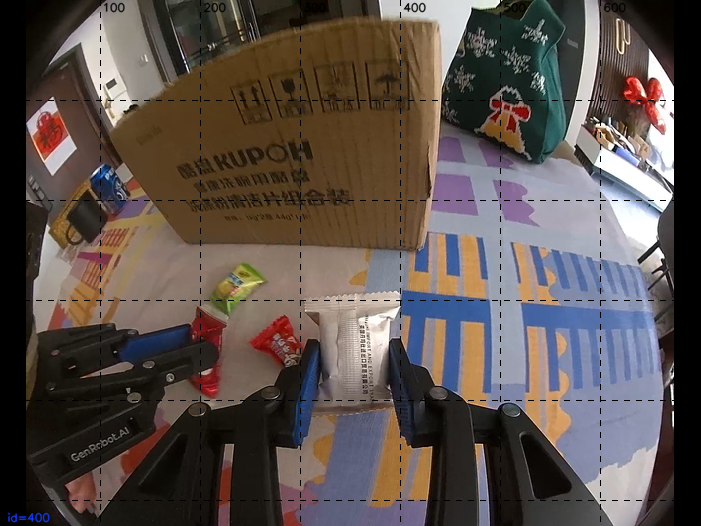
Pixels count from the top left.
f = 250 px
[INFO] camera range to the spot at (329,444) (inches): 5
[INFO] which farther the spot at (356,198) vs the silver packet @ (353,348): spot at (356,198)
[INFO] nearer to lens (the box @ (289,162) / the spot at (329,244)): box @ (289,162)
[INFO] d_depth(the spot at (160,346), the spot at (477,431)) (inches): 2
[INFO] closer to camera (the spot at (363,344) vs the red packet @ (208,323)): spot at (363,344)
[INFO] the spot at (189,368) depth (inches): 4
